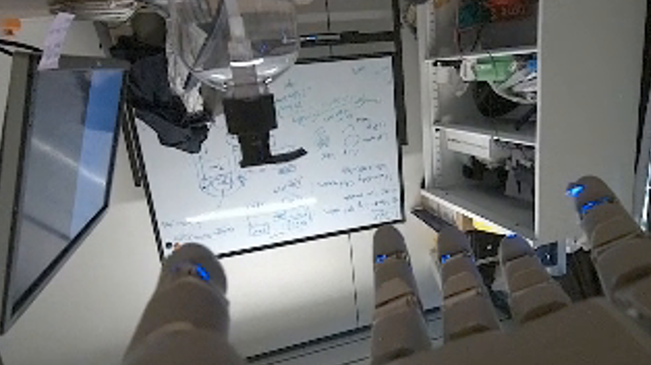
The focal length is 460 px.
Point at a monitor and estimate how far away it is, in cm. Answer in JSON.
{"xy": [59, 125], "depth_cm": 74.0}
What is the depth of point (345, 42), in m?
2.152
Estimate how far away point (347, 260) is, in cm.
265.5
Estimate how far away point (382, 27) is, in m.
2.248
